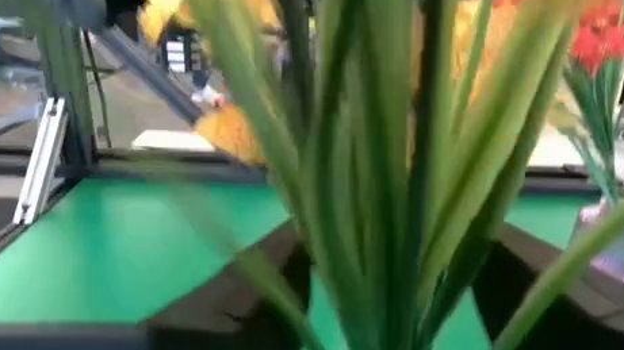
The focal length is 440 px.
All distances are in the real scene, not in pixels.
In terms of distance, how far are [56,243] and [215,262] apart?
0.547 ft

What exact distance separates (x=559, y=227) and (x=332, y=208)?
524 mm

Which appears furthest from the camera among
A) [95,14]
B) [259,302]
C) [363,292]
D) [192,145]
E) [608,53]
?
[192,145]

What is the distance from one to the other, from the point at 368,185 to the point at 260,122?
0.025 m

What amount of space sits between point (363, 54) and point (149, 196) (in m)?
0.524

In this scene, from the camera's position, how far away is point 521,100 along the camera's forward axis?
81 mm

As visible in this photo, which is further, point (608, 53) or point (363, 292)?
point (608, 53)

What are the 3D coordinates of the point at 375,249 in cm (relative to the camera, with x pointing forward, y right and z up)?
(8.7, 1.3, -1.5)

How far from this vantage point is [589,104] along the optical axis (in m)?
0.335

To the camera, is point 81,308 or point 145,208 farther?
point 145,208

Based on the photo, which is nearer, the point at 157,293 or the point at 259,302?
the point at 259,302

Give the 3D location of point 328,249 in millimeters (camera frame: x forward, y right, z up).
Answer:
(87, 3, -15)

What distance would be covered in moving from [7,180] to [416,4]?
651mm

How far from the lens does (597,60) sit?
30.0 centimetres

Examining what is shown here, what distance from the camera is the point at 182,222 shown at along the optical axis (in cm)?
50.6

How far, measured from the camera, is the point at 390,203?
8.4 cm

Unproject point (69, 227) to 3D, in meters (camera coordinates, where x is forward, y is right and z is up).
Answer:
(0.488, -0.258, -0.056)

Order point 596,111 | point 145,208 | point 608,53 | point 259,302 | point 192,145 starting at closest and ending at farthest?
1. point 259,302
2. point 608,53
3. point 596,111
4. point 145,208
5. point 192,145

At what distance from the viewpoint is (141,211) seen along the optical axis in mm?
525

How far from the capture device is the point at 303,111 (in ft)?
0.274

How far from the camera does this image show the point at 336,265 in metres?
0.088

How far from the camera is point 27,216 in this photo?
1.645 feet

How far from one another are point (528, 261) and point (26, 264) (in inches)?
18.64
